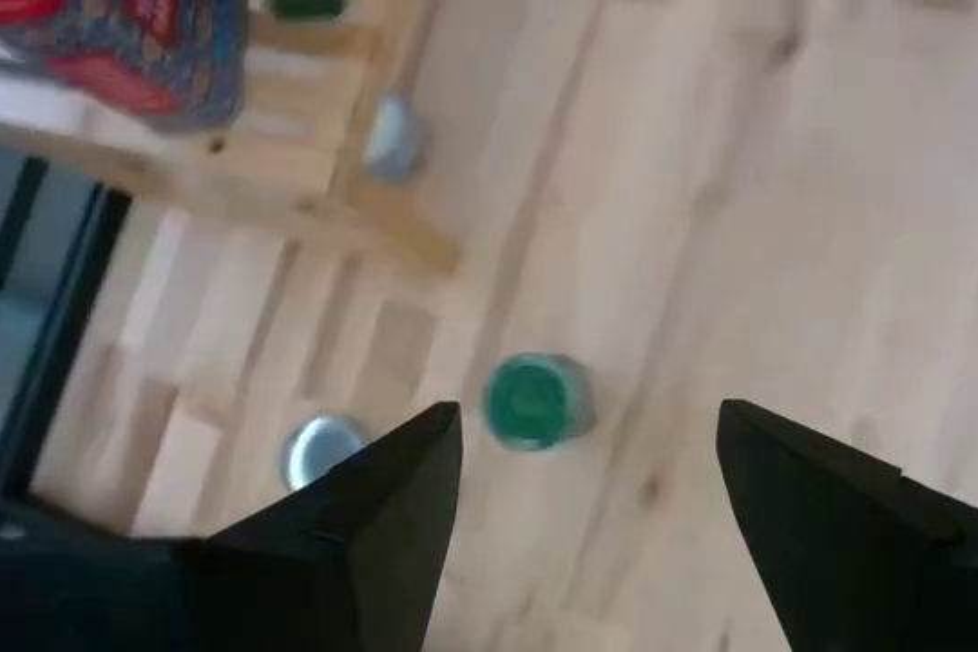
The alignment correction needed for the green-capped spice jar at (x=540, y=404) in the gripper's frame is 0.3 cm left and 6.6 cm down.
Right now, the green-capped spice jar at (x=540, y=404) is 15.6 cm from the gripper tips.
